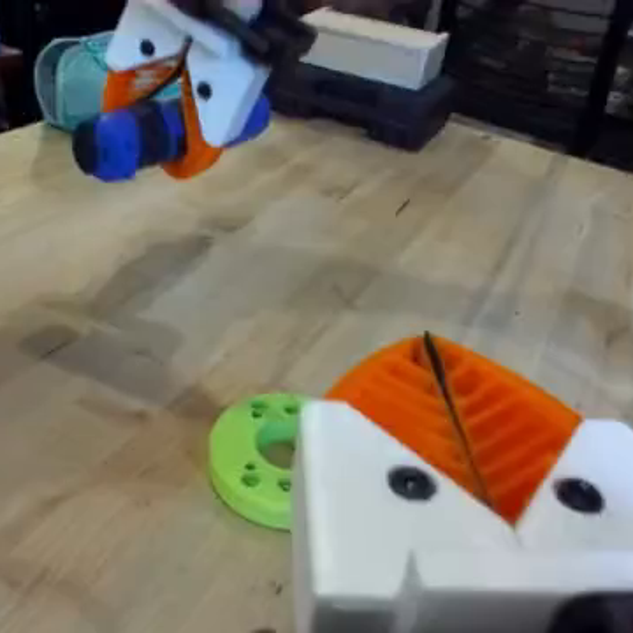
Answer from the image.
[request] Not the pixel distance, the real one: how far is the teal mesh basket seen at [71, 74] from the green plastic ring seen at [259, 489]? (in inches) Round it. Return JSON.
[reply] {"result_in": 23}
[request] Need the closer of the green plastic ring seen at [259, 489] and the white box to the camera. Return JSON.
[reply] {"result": "green plastic ring"}
